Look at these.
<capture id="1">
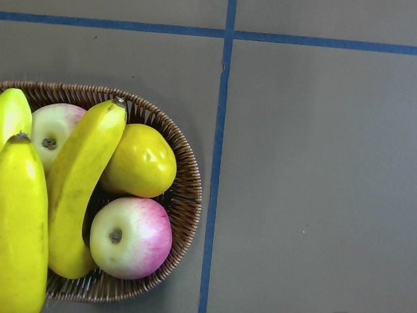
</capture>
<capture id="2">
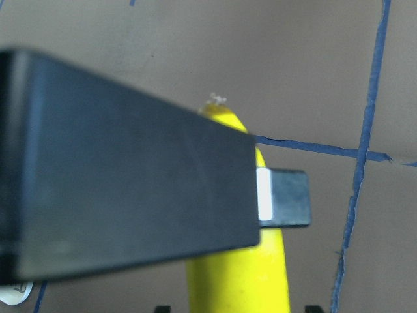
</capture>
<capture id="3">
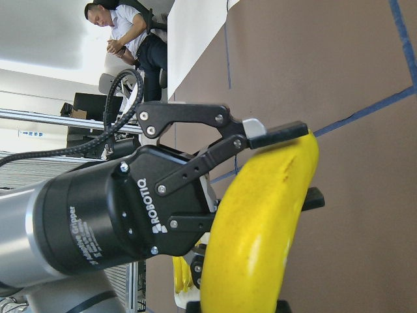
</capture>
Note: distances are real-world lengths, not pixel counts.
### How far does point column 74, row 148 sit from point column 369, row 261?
around 35.5 centimetres

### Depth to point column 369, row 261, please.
around 36.7 centimetres

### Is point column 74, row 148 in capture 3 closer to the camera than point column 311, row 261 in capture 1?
yep

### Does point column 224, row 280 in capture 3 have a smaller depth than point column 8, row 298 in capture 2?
yep

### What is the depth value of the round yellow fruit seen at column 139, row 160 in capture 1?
around 28.2 centimetres

